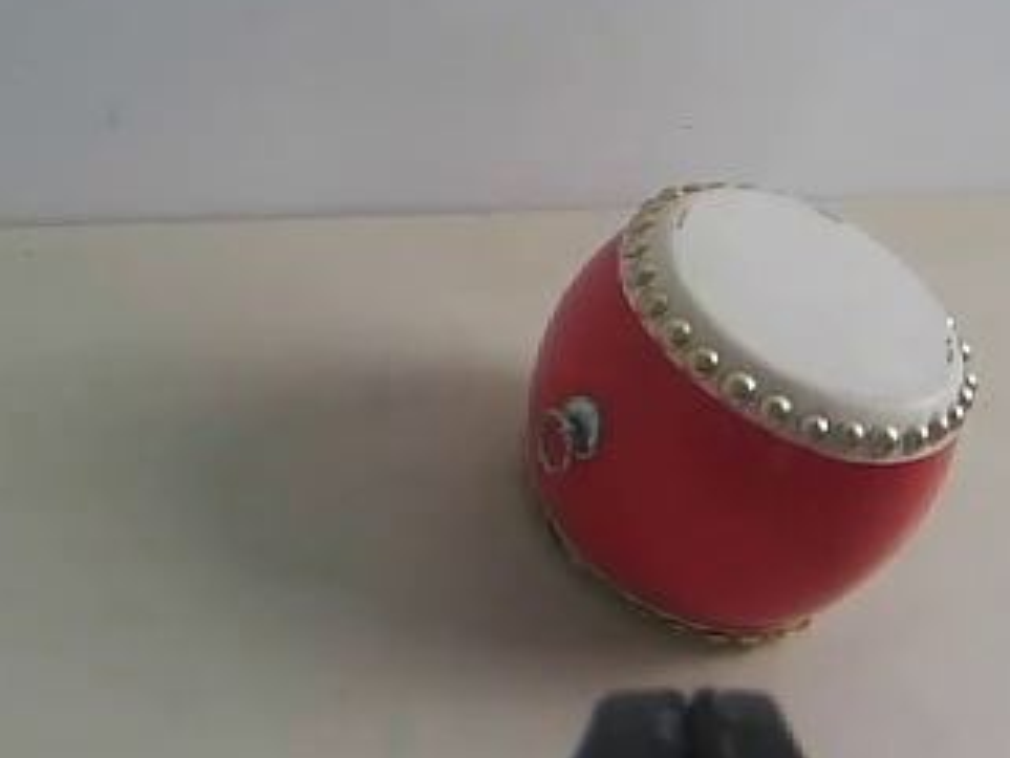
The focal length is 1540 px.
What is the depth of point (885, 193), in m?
0.791
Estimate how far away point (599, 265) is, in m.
0.484
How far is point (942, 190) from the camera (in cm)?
82.0
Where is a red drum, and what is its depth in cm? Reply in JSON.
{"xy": [750, 385], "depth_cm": 44.2}
